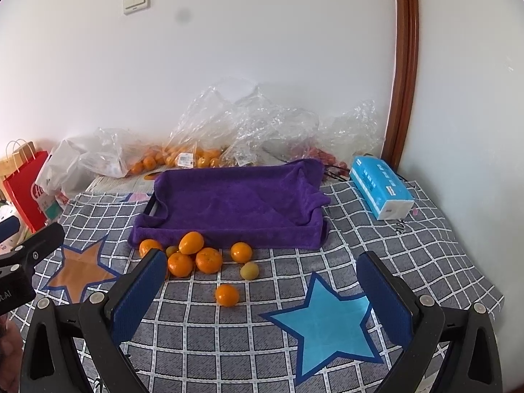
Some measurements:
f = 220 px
gripper opening for the loose orange ... 4.2 cm
the loose orange near (199, 256) distance from the checked cloth near (221, 338) ... 12.9 cm
